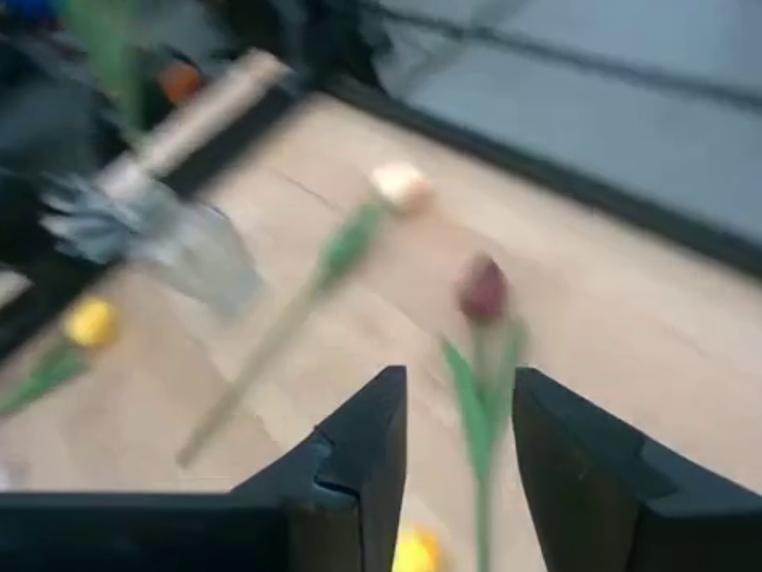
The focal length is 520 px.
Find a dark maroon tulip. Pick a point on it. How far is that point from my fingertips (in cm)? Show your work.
Where the fingertips would meet: pixel (464, 383), depth ≈ 10.9 cm
Dark maroon tulip: pixel (482, 290), depth ≈ 38.1 cm
Ahead = object depth − fingertip depth = 38.1 − 10.9 = 27.2 cm
Right of the fingertips ≈ 3.9 cm
Down from the fingertips ≈ -2.1 cm
Straight-line distance = √(ahead² + right² + down²) = √(27.2² + 3.9² + (-2.1)²) = 27.6 cm
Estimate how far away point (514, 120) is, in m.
1.850
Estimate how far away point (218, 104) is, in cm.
70.2
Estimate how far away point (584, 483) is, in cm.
7.1
